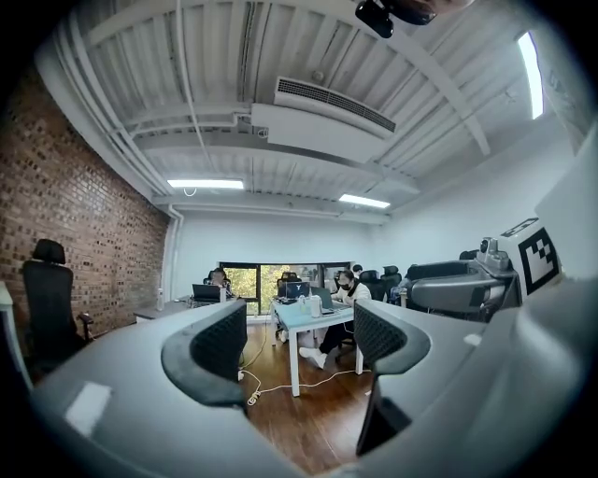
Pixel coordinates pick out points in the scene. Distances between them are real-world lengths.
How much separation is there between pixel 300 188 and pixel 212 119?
7.206ft

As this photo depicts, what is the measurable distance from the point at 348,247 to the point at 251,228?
2.68m

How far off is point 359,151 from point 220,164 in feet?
7.34

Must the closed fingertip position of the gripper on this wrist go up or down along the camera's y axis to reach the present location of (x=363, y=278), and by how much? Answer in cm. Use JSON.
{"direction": "down", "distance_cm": 57.5}

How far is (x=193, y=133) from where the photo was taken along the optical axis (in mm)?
1384

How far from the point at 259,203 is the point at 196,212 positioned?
170.9cm

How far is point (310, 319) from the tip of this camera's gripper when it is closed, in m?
1.19

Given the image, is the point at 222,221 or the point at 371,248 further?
the point at 371,248

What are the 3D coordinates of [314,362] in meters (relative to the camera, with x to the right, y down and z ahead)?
(0.154, 1.509, 1.330)

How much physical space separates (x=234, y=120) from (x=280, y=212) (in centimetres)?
199.0

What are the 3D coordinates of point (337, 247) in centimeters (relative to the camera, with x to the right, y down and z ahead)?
(100.4, 34.1, 381.2)

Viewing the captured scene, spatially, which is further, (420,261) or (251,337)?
(420,261)

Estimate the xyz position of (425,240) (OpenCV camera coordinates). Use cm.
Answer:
(269.4, 10.6, 248.0)

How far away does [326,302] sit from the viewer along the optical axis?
1332 millimetres

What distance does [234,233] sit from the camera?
10.225 feet

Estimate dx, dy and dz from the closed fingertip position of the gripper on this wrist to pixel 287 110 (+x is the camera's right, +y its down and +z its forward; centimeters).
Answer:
(-14.3, -125.4, 97.6)

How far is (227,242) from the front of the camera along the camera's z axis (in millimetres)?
3033

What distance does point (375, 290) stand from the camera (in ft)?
5.46

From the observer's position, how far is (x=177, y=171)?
2031 mm

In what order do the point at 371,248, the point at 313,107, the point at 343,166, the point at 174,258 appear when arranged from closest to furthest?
1. the point at 313,107
2. the point at 343,166
3. the point at 174,258
4. the point at 371,248

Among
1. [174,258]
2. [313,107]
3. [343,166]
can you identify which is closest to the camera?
[313,107]

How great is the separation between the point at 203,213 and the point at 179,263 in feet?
4.25

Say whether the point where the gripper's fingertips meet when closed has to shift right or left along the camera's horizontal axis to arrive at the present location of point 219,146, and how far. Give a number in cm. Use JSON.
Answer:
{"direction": "left", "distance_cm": 104.7}

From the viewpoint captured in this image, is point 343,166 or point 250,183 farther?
point 250,183

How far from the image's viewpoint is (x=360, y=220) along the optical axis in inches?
139.97

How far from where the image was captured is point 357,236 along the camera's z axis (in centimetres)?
406.1

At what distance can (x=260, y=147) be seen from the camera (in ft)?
5.26
